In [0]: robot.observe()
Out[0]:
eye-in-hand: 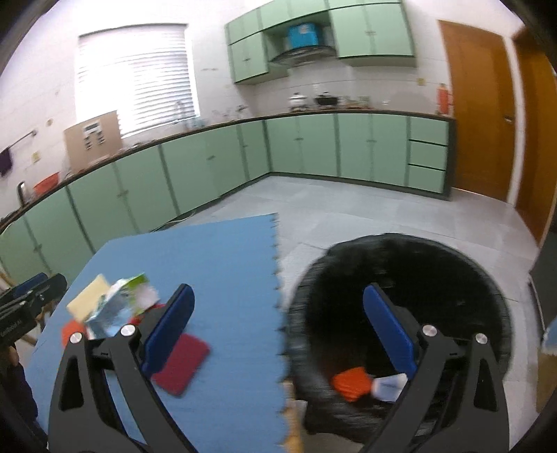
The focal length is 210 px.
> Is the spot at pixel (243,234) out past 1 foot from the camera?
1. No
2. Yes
2
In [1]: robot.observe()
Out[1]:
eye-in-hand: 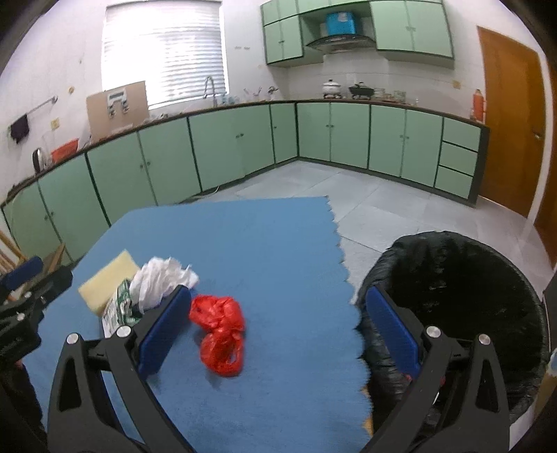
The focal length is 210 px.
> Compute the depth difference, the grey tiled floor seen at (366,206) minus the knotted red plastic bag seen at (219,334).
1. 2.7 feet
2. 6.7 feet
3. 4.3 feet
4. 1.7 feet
3
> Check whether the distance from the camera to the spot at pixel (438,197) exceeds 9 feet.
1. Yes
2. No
2
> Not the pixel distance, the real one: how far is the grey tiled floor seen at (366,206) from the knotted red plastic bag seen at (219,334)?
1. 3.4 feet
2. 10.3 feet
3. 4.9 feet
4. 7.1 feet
3
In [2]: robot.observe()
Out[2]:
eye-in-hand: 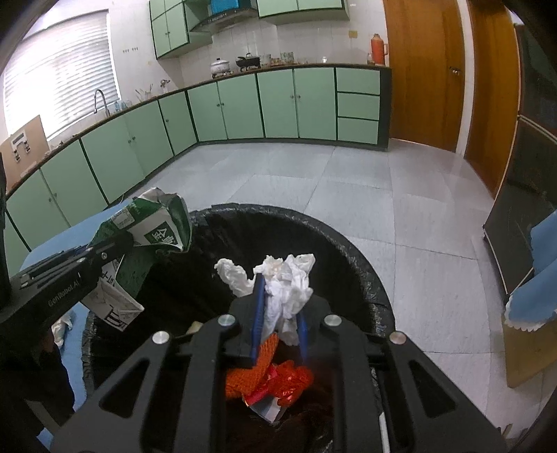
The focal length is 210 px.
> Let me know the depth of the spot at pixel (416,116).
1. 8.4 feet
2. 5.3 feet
2
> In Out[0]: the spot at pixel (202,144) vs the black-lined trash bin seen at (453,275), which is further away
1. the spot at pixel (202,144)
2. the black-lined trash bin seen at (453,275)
1
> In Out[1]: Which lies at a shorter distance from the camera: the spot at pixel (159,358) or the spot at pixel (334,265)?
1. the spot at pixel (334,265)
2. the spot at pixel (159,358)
2
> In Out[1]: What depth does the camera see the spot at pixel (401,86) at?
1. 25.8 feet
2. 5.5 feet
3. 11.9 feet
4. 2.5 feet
2
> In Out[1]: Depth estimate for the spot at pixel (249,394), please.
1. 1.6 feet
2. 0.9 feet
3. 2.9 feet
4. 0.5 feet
4
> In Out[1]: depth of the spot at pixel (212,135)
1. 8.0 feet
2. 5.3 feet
2
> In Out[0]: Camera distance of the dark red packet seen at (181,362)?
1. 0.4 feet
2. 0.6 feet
2
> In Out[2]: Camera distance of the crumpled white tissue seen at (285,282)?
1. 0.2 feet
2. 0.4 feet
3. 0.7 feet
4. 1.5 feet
2
